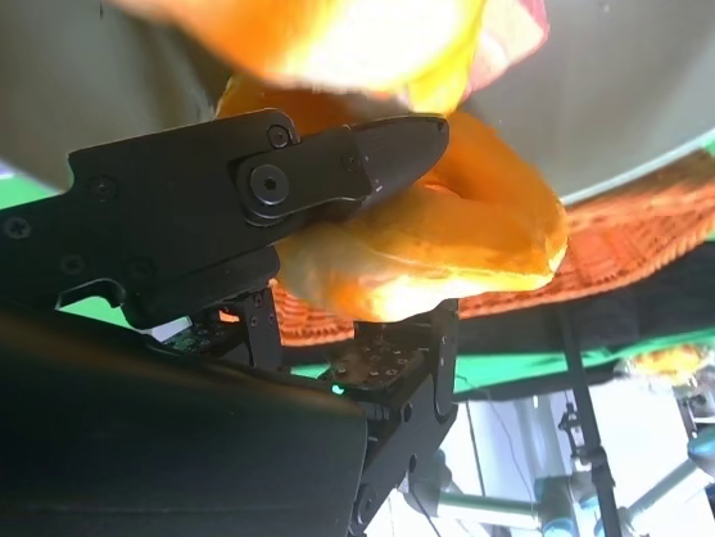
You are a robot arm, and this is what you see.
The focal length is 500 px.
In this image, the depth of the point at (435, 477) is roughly 143.8 cm.
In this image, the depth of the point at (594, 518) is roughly 148.3 cm.
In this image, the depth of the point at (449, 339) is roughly 12.2 cm.
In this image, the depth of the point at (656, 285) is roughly 80.5 cm.
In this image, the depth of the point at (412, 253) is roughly 9.5 cm.
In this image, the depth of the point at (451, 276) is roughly 9.8 cm.
